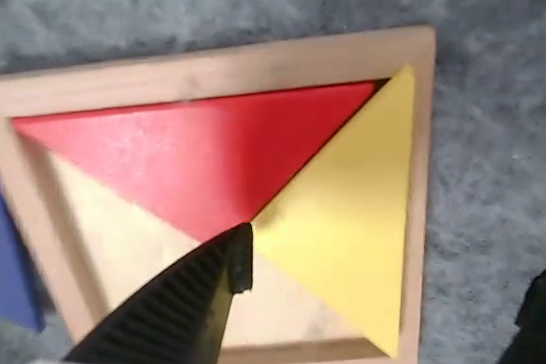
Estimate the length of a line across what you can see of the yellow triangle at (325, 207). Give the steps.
Actual size ~ 4.1 cm
Opposite edges: (269, 204), (406, 212)
Size in the image = sqrt((406 - 269)**2 + (212 - 204)**2) = 137 px
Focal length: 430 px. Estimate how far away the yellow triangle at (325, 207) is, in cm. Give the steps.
Distance = focal length * actual size / size in the image = 430 * 4.1 / 137 = 12.9 cm
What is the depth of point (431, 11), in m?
0.112
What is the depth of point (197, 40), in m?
0.117
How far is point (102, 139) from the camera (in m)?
0.120
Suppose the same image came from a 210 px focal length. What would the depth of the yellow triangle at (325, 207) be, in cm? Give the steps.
Distance = focal length * actual size / size in the image = 210 * 4.1 / 137 = 6.3 cm
